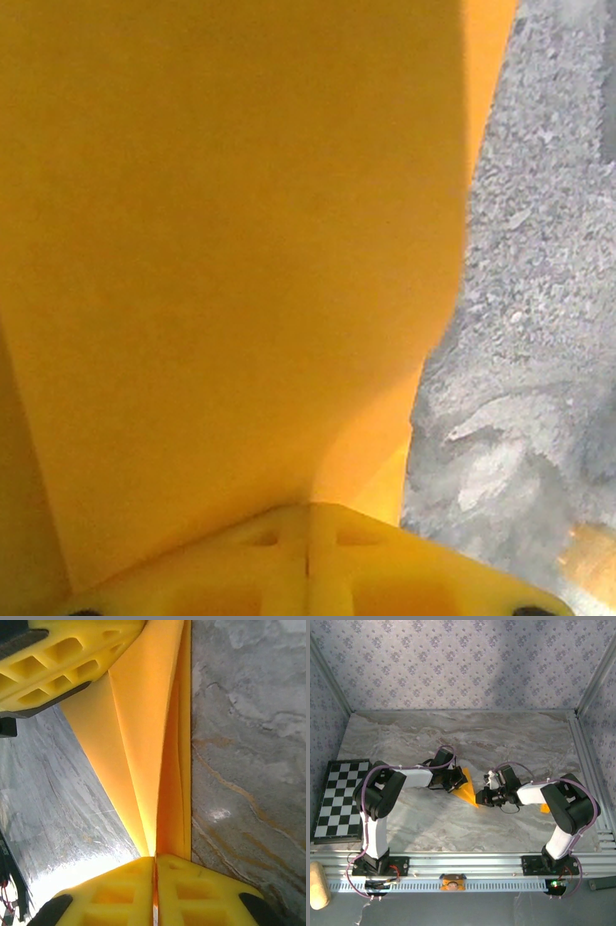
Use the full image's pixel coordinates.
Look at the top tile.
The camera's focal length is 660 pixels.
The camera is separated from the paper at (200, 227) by 61 mm.
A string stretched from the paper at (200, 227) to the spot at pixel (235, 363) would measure 17 mm.
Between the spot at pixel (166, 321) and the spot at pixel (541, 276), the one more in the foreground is the spot at pixel (166, 321).
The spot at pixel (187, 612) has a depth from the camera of 70 mm.
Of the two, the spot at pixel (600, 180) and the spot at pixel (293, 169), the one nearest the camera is the spot at pixel (293, 169).
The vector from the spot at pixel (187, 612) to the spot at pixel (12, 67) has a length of 55 mm.
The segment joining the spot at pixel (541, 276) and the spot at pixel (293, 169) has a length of 68 mm.
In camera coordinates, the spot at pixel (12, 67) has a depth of 45 mm.
